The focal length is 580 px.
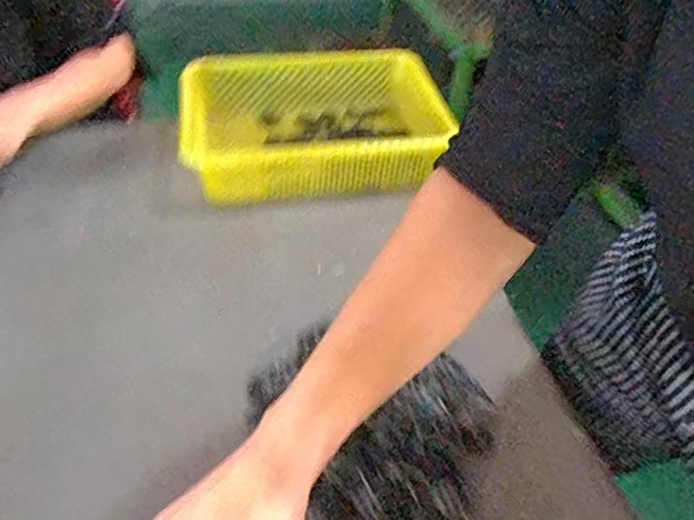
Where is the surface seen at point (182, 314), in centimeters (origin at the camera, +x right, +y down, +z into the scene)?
(-19.4, 6.4, 67.9)

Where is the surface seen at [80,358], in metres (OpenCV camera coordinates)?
(-0.290, 0.107, 0.625)

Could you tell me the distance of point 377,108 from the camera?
3.004 ft

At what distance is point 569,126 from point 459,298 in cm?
40.2

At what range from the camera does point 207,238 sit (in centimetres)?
72.6

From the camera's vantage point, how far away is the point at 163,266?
2.315 feet

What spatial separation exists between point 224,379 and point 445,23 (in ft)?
5.90

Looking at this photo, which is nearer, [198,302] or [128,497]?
[128,497]

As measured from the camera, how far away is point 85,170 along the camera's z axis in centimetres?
85.5

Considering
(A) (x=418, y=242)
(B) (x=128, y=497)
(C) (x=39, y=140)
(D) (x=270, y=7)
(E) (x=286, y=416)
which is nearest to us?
(E) (x=286, y=416)

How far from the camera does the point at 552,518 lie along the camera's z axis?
53.8 cm

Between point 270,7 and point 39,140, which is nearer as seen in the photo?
point 39,140

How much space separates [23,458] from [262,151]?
409 millimetres

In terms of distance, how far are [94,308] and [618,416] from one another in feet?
1.89

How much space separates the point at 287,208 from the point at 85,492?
385mm

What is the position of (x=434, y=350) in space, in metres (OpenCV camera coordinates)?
(0.053, 0.055, 0.348)

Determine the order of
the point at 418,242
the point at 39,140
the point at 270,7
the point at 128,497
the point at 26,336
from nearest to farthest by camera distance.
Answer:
the point at 418,242 → the point at 128,497 → the point at 26,336 → the point at 39,140 → the point at 270,7

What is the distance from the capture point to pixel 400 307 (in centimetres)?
33.0

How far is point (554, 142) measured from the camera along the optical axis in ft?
2.18

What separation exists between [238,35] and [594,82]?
2.19 meters

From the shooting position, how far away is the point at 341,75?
0.91 metres

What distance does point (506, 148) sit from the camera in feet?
2.27

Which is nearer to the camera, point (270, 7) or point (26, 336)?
point (26, 336)
